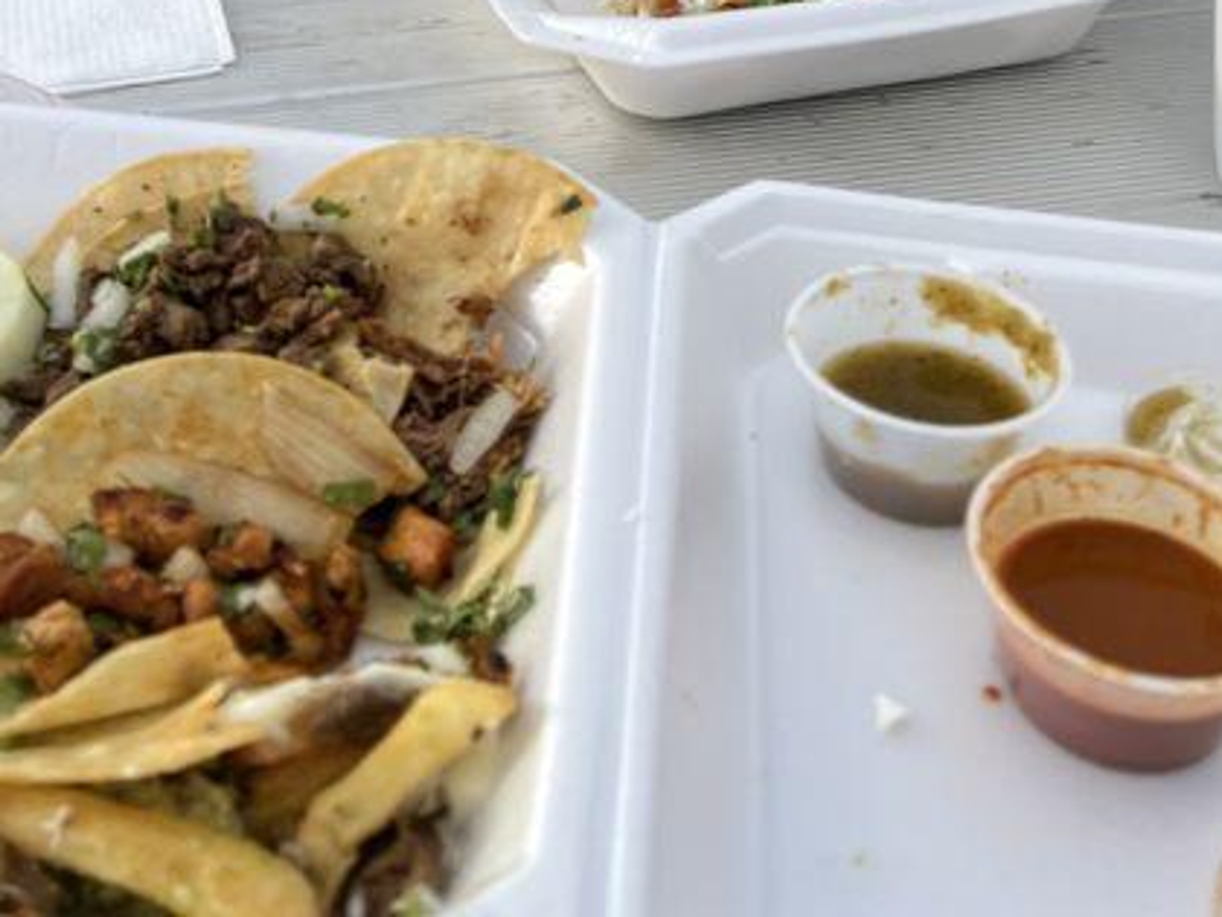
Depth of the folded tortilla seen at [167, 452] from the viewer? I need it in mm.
approximately 499 millimetres
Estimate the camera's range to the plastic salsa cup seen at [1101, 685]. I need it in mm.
approximately 452 millimetres
